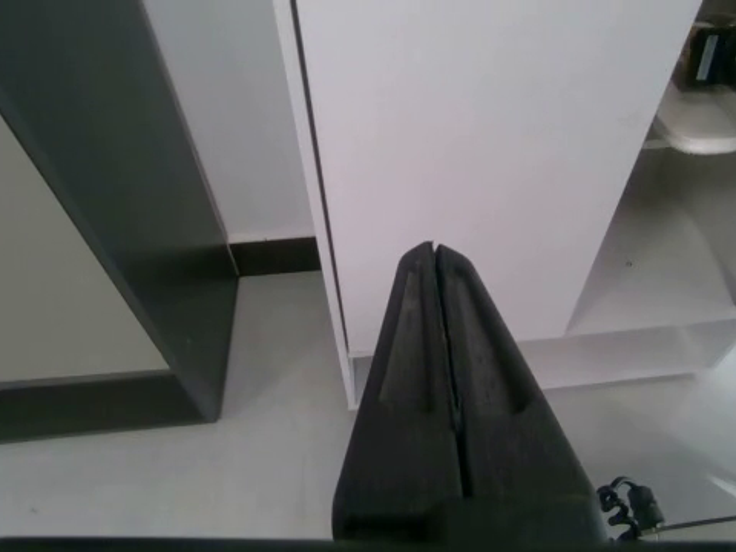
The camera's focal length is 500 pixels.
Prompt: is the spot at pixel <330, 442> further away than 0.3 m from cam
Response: yes

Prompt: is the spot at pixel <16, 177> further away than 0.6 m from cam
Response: no

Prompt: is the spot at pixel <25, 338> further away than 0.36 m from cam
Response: yes

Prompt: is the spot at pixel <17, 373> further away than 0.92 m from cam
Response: no

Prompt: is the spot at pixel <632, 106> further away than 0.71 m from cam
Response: no

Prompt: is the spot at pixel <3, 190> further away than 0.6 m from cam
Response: no

